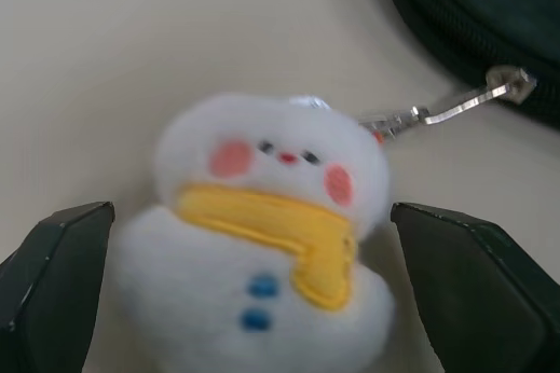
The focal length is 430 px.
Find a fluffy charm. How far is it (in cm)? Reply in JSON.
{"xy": [245, 286], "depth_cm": 8.4}
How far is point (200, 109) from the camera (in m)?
0.107
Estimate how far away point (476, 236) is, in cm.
7.2
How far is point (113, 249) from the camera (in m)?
0.104
